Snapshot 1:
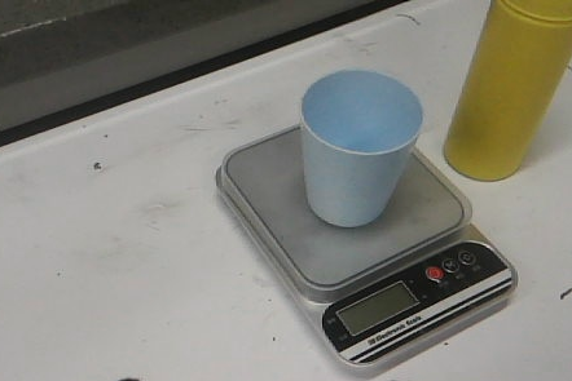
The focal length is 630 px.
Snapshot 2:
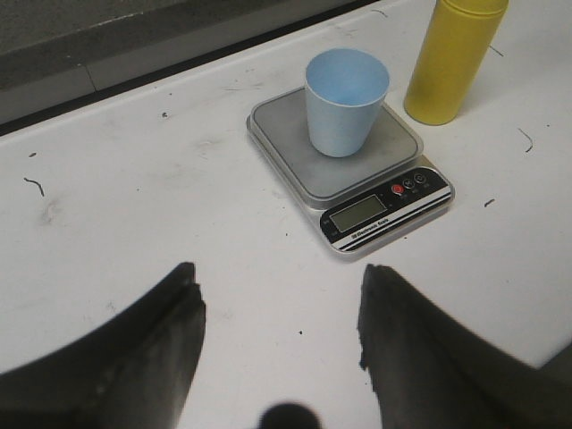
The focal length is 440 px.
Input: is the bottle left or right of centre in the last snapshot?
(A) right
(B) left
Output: (A) right
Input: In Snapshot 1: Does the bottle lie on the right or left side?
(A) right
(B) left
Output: (A) right
